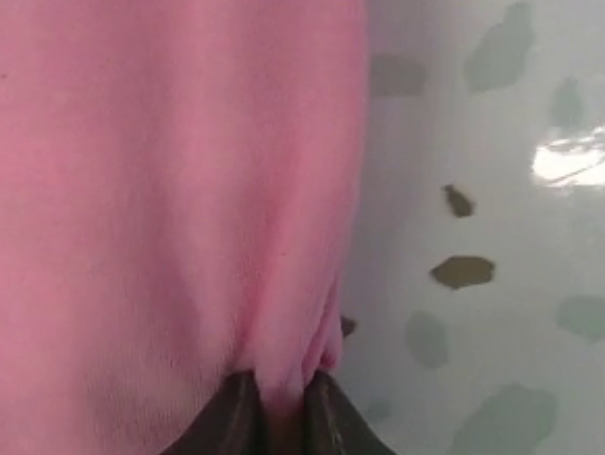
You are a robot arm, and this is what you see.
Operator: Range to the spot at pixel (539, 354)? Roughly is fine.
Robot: Depth: 6 in.
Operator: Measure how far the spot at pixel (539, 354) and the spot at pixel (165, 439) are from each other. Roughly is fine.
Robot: approx 3 in
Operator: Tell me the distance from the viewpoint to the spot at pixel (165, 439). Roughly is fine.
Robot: Roughly 6 in from the viewpoint.
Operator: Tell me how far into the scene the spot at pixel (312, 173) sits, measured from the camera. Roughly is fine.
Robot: Somewhere near 5 in.
